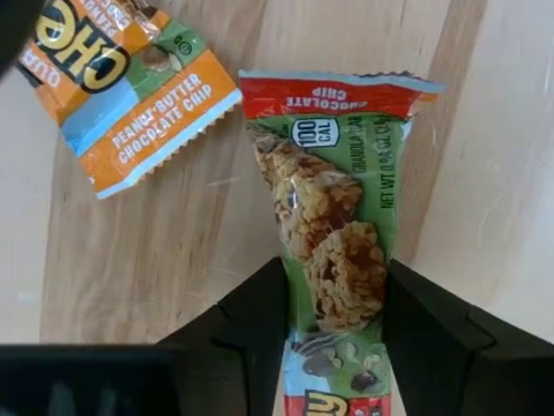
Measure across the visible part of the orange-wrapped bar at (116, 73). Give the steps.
Actual size ≈ 3.6 cm
Edge pixels: (55, 119), (182, 24)
Apparent size = √((182 - 55)² + (119 - 24)²) = 159 px
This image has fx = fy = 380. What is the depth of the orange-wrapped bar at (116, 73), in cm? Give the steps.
Depth = focal length · actual size / apparent size = 380 · 3.6 / 159 = 8.6 cm
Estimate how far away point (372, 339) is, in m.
0.09
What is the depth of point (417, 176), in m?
0.09
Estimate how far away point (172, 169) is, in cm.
8.9
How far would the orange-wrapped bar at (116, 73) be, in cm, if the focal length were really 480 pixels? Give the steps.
Depth = focal length · actual size / apparent size = 480 · 3.6 / 159 = 10.9 cm
